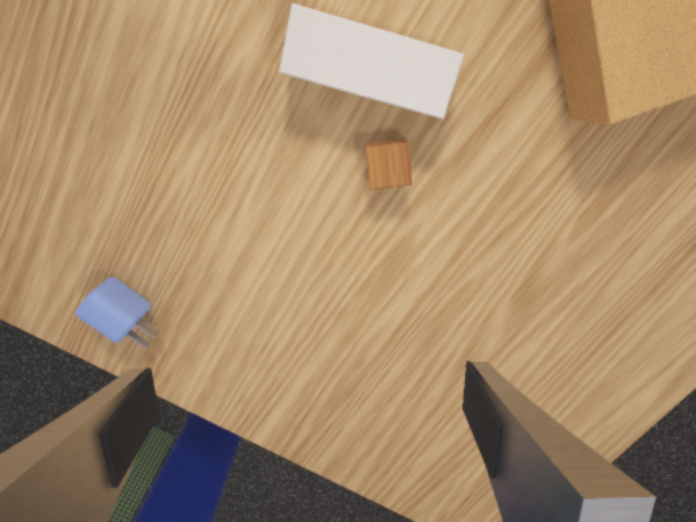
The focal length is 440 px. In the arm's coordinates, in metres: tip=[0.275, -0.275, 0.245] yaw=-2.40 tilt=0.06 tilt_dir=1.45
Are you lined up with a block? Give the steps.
Block: pixel (389, 163)
Where the gripper would land: (341, 205)
Error right in the picture ≈ 0.035 m
Error up in the picture ≈ 0.036 m
Picture right, in the arm's axes = (cos(yaw), sin(yaw)) = (cos(-2.40), sin(-2.40)) = (-0.737, -0.675)
Picture up, in the arm's axes = (-sin(yaw), cos(yaw)) = (0.675, -0.737)
Move = error right × picture right + error up × picture up = 0.035 × (-0.737, -0.675) + 0.036 × (0.675, -0.737) = (-0.001, -0.050) m
Target = tip + move = (0.275, -0.275) + (-0.001, -0.050) = (0.274, -0.325) m
Distance to move = √((-0.001)² + (-0.050)²) = 0.050 m
Lined up (within 0.02 m)? 0.050 ≥ 0.02, so no
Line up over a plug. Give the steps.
Plug: pixel (116, 311)
Where the gripper would land: (341, 205)
Error right in the picture ≈ -0.170 m
Error up in the picture ≈ -0.073 m
Picture right, in the arm's axes = (cos(yaw), sin(yaw)) = (cos(-2.40), sin(-2.40)) = (-0.737, -0.675)
Picture up, in the arm's axes = (-sin(yaw), cos(yaw)) = (0.675, -0.737)
Move = error right × picture right + error up × picture up = -0.170 × (-0.737, -0.675) + (-0.073) × (0.675, -0.737) = (0.076, 0.169) m
Target = tip + move = (0.275, -0.275) + (0.076, 0.169) = (0.351, -0.106) m
Distance to move = √(0.076² + 0.169²) = 0.185 m
Lined up to begin with (within 0.02 m)? 0.185 ≥ 0.02, so no
